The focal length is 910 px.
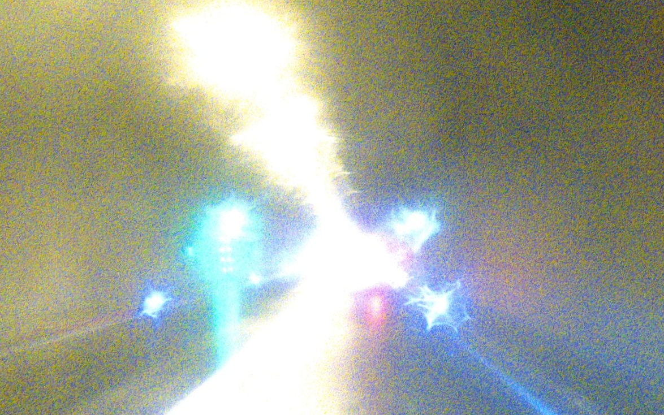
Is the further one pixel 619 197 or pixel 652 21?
pixel 619 197

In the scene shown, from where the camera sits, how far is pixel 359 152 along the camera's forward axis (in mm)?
33302

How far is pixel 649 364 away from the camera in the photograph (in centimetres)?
1059

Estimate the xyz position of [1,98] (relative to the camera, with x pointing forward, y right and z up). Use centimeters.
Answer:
(1679, -590, 185)

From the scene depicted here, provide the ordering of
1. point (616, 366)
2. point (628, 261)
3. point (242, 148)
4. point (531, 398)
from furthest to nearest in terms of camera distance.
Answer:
point (242, 148)
point (628, 261)
point (616, 366)
point (531, 398)

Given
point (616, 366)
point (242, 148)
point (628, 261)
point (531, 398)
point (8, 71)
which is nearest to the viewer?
point (531, 398)

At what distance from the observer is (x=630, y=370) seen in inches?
415

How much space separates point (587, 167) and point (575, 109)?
89 centimetres

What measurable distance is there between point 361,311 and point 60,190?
688 inches

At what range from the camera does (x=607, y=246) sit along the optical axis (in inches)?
517

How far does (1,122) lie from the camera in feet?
57.0

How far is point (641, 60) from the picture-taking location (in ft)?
36.3

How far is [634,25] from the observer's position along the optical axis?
11019 millimetres

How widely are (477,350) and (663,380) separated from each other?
4.81 metres

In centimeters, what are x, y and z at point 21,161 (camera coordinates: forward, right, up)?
(1848, -614, 85)

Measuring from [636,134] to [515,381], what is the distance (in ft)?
11.4

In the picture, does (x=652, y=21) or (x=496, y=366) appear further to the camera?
(x=496, y=366)

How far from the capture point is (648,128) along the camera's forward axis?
1115 centimetres

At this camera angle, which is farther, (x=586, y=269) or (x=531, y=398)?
(x=586, y=269)

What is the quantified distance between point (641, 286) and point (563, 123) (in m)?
4.32

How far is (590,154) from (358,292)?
76.6 ft

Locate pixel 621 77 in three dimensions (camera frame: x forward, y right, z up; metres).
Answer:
(11.68, 3.74, 1.60)

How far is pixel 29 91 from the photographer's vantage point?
58.7ft
